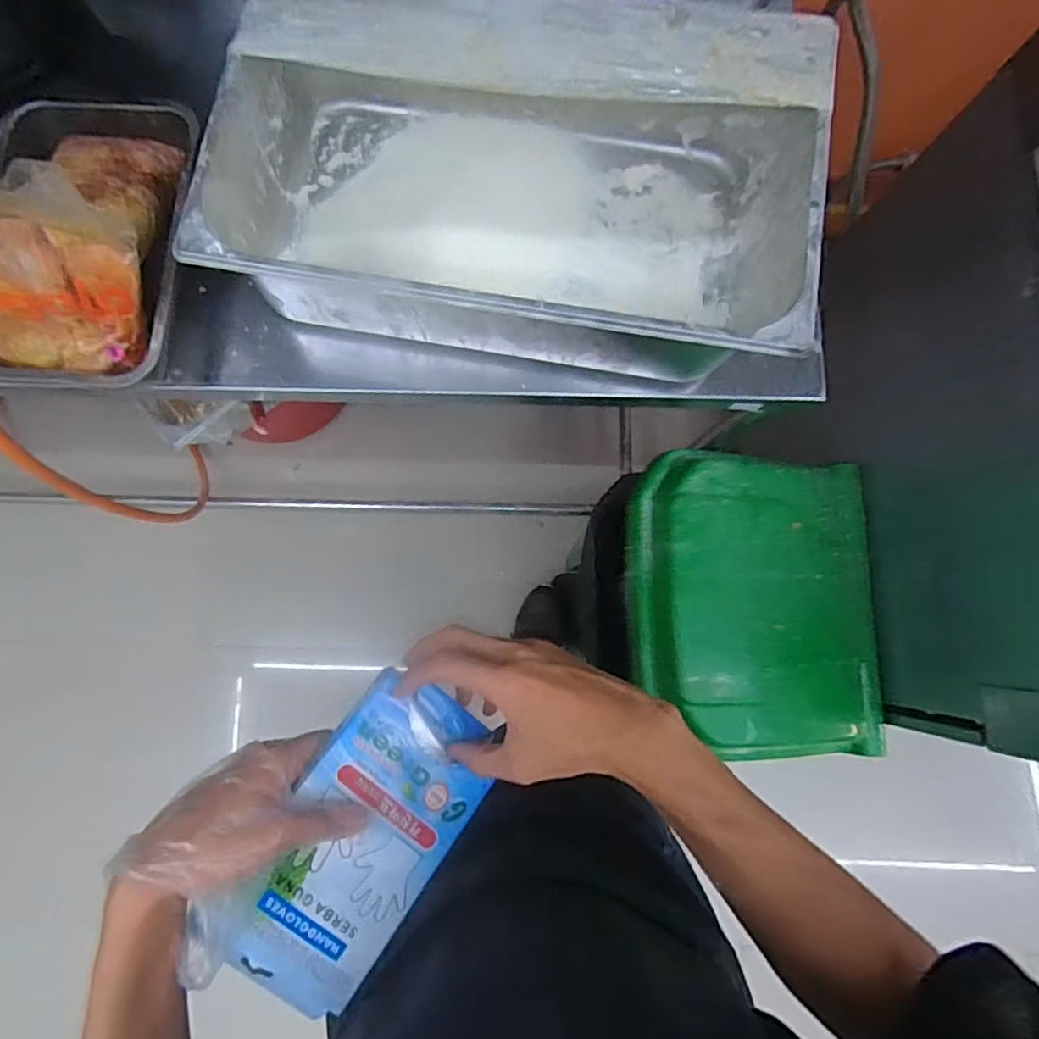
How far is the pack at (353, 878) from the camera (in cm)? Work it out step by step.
Endpoints: (454, 697), (261, 985)
Actual size ~ 23.7 cm
Size in pixels = sqrt((454 - 261)**2 + (985 - 697)**2) = 347 px
Focal length ~ 610 px
Distance = focal length * actual size / size in pixels = 610 * 23.7 / 347 = 41.7 cm
